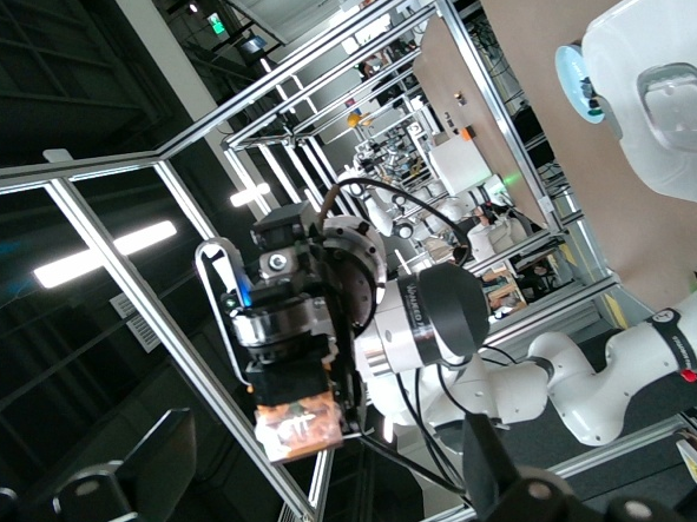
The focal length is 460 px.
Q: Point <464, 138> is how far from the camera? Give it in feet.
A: Roughly 9.3 feet.
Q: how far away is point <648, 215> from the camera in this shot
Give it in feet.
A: Somewhere near 3.4 feet.
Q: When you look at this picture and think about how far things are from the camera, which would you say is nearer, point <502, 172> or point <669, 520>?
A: Point <669, 520> is in front.
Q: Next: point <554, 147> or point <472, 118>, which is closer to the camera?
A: The closer one is point <554, 147>.
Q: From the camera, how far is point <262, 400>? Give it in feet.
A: 0.6 feet from the camera.
